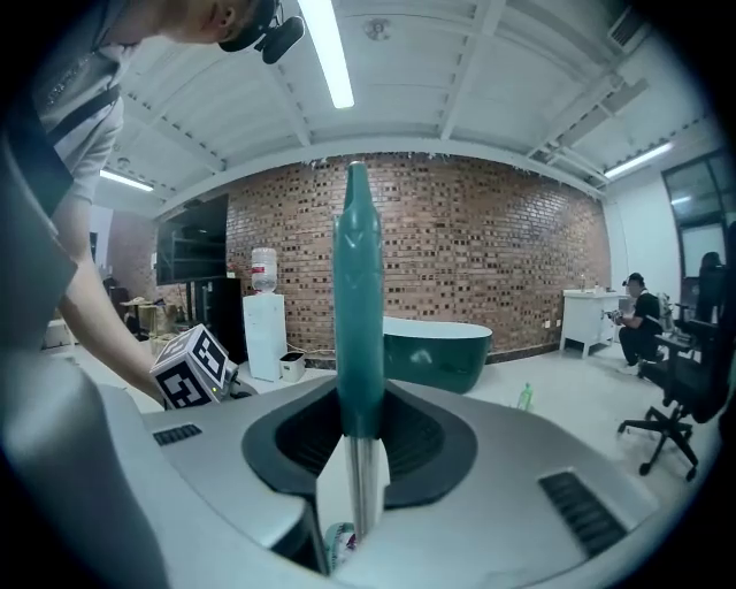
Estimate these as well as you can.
How far does the camera sit from the spot at column 464, row 308? -> 1.64 metres
What's the depth to the spot at column 430, row 147? -> 1.58 metres
Range to the spot at column 495, row 304? -> 1.60 metres
Tell me how far into the scene the spot at column 480, row 223 sits, measured from the camera. -> 1.58 metres
how far away is the spot at column 309, row 140 from the camera in this shot -> 1.68 metres
Looking at this photo, what's the depth of the spot at column 266, row 219? -> 1.78 metres
